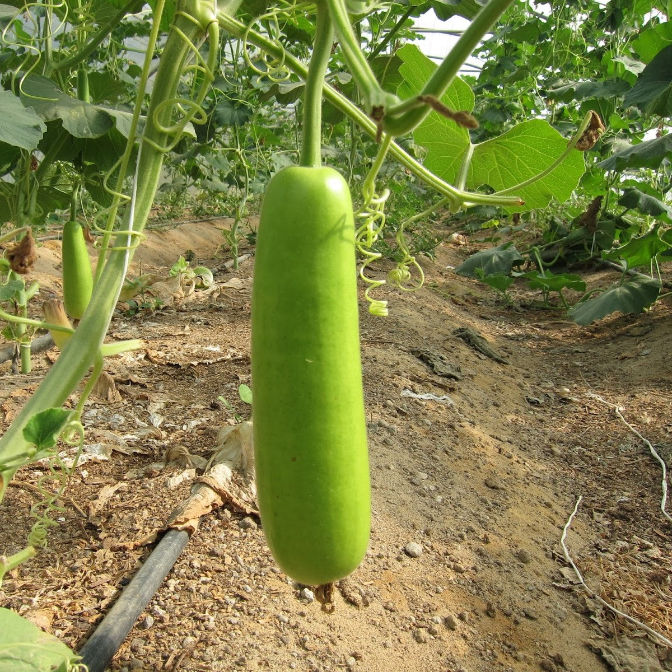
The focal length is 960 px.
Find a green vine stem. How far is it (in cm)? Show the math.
Pixel: (362, 120)
Edges: (219, 13), (510, 206)
Size in pixels = sqrt((510 - 219)^2 + (206 - 13)^2) = 349 px
Actual size: about 25.2 cm
Distance = focal length * actual size / size in pixels = 960 * 25.2 / 349 = 69.3 cm
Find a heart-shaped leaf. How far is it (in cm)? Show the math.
Pixel: (617, 300)
Edges: (569, 317), (659, 285)
Size in pixels = sqrt((659 - 569)^2 + (317 - 285)^2) = 96 px
Actual size: about 21.7 cm
Distance = focal length * actual size / size in pixels = 960 * 21.7 / 96 = 217.0 cm
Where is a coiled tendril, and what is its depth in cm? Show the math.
Pixel: (373, 234)
Edges: (384, 137), (387, 315)
Size in pixels = sqrt((387 - 384)^2 + (315 - 137)^2) = 178 px
Actual size: about 13.1 cm
Distance = focal length * actual size / size in pixels = 960 * 13.1 / 178 = 70.7 cm
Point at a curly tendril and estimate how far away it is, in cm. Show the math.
Pixel: (173, 128)
Edges: (103, 247), (218, 27)
Size in pixels = sqrt((218 - 103)^2 + (247 - 27)^2) = 248 px
Actual size: about 17.8 cm
Distance = focal length * actual size / size in pixels = 960 * 17.8 / 248 = 68.9 cm
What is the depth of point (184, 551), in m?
0.95
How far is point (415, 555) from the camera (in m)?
1.03
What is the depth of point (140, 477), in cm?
109.4
